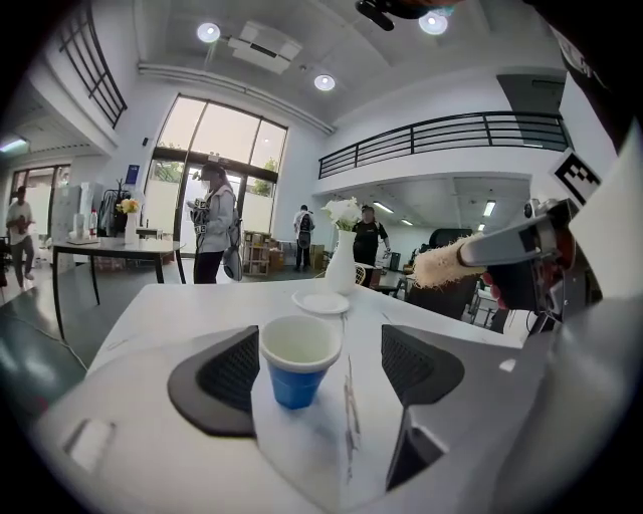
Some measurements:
(1) Guess how far the spot at pixel (327, 151) is from the lens. A rough figure will do.
Solution: 4.6 m.
(2) Camera-to-spot at pixel (266, 283) range? A rough figure will do.
Solution: 0.5 m.
(3) Distance of the spot at pixel (204, 258) from the lens? A rough figure will do.
Solution: 1.1 m.
(4) What depth does the camera see the spot at pixel (298, 198) at? A rough figure will do.
Solution: 4.5 m.
